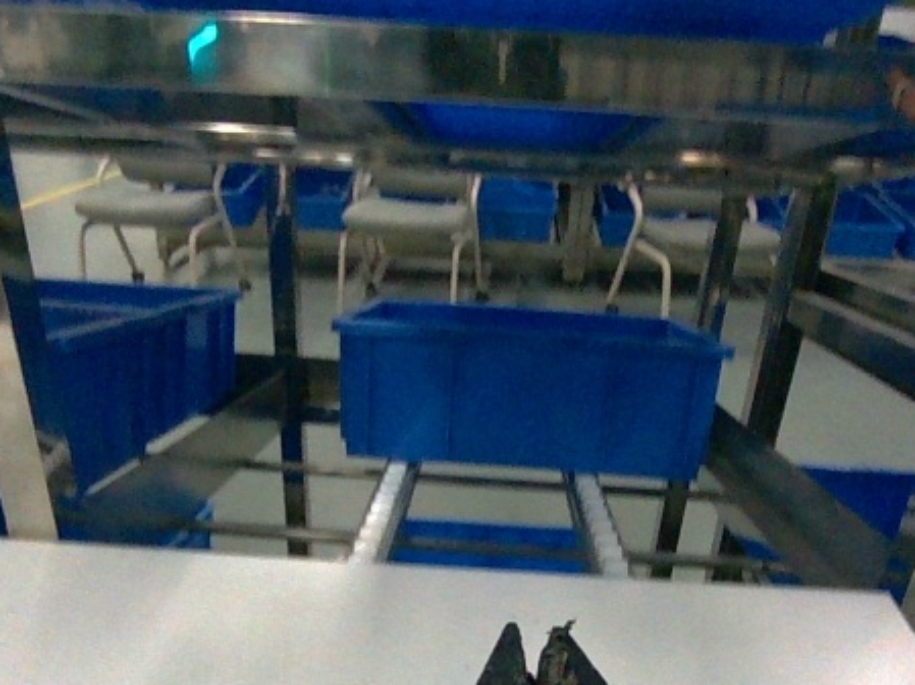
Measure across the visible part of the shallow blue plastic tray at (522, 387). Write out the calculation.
Real span ≈ 44.8 cm
Edges: (341, 375), (713, 401)
Apparent span = √((713 - 341)² + (401 - 375)²) = 373 px
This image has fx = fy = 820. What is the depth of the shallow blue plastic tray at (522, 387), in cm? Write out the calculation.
Distance from the camera = focal length · real span / apparent span = 820 · 44.8 / 373 = 98.5 cm
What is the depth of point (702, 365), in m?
0.963
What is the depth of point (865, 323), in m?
0.927
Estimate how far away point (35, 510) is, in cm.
58.9
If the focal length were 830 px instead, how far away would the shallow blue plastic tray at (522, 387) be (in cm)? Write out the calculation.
Distance from the camera = focal length · real span / apparent span = 830 · 44.8 / 373 = 99.7 cm
